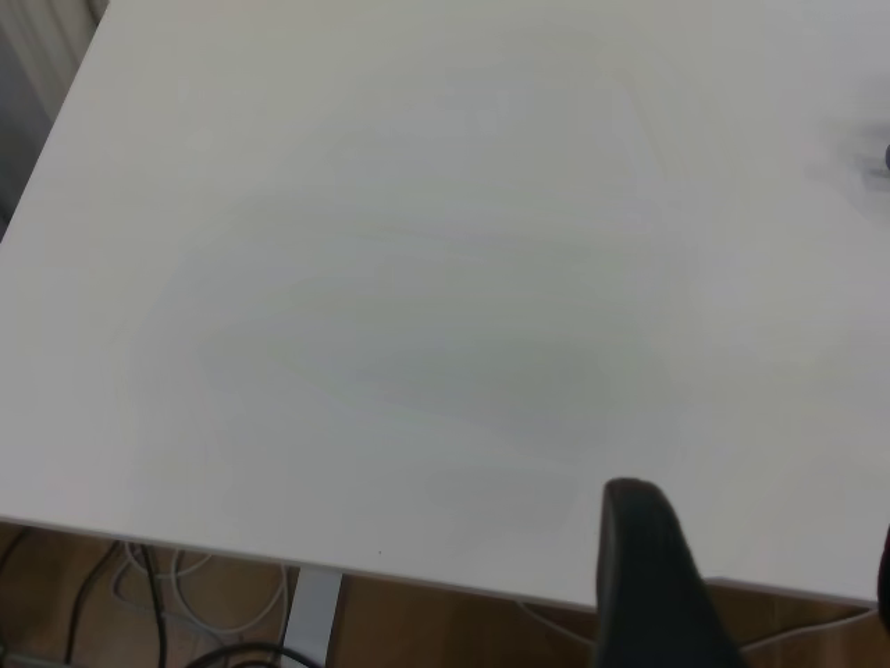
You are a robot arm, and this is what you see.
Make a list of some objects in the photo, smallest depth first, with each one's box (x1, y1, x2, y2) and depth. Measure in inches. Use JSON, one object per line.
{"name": "black cable", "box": [186, 642, 323, 668], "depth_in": 50.9}
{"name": "black cable", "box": [64, 541, 120, 664], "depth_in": 53.0}

